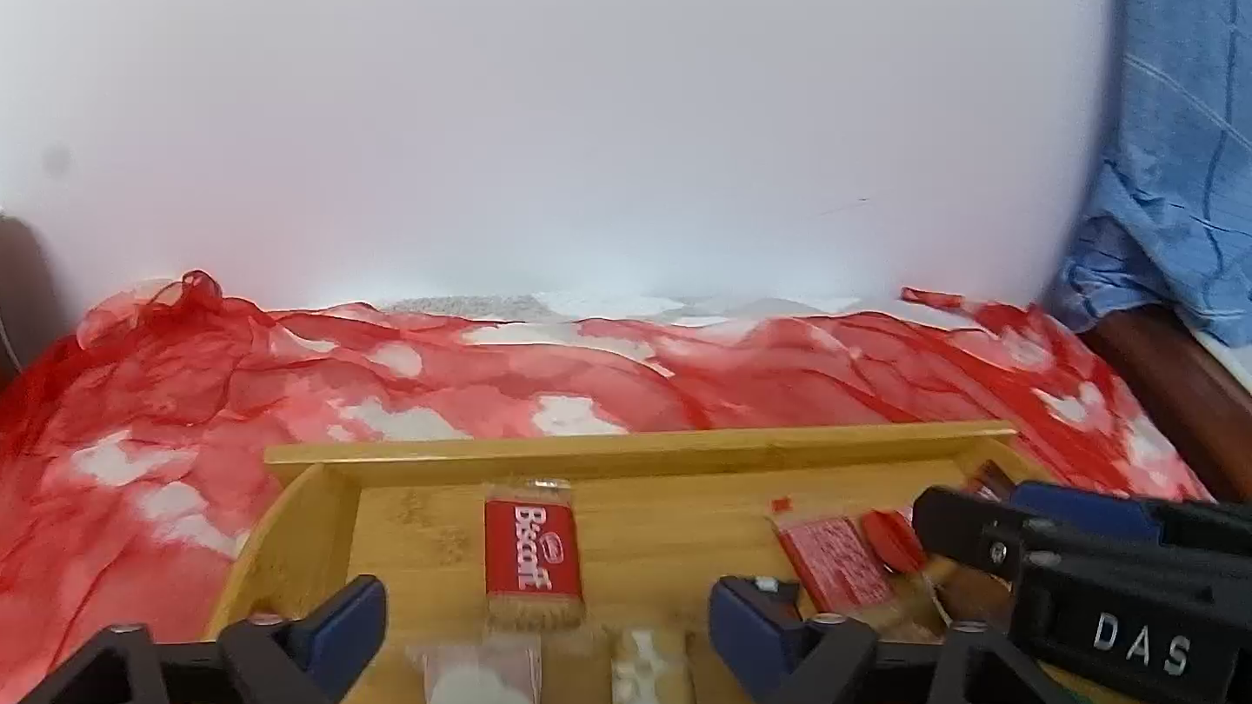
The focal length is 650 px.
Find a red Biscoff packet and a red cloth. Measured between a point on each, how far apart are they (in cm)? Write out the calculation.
Red Biscoff packet: at (529, 522), depth ≈ 24.9 cm
Red cloth: at (109, 490), depth ≈ 28.8 cm
Offset in the image plane ≈ 22.8 cm
Depth offset = 28.8 − 24.9 = 3.9 cm
Distance = √(offset in the image plane² + depth offset²) = √(22.8² + 3.9²) = 23.1 cm
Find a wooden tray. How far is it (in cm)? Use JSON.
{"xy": [669, 510], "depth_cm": 26.8}
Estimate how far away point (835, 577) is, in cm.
23.2
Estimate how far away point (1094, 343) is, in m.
0.443
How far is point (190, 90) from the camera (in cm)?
34.9
